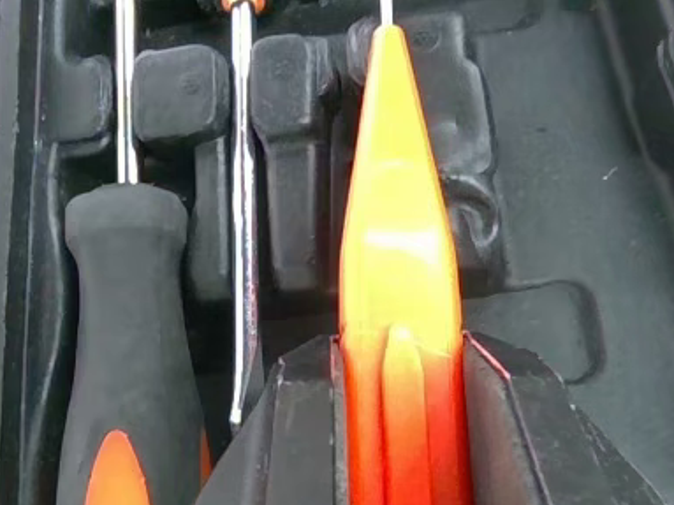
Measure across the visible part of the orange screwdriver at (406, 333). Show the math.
Physical size ≈ 1.6 cm
Edge pixels: (340, 335), (461, 332)
Size in pixels = √((461 - 340)² + (335 - 332)²) = 121 px
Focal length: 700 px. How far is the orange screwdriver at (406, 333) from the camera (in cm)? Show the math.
Depth = focal length · physical size / size in pixels = 700 · 1.6 / 121 = 9.3 cm
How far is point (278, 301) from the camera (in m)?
0.125
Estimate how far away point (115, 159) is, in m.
0.131
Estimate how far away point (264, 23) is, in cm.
14.3
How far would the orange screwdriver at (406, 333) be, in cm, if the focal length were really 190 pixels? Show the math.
Depth = focal length · physical size / size in pixels = 190 · 1.6 / 121 = 2.5 cm
